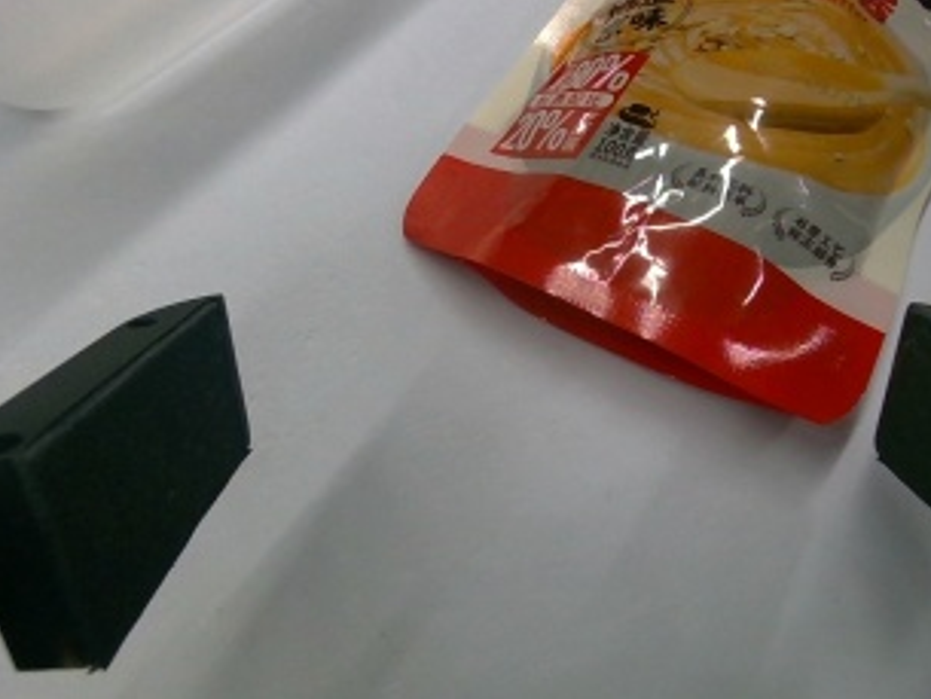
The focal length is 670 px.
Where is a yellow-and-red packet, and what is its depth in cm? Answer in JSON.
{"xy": [724, 172], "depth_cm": 11.4}
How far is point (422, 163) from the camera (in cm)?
14.7
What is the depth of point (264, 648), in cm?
10.6
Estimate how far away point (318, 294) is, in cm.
13.4
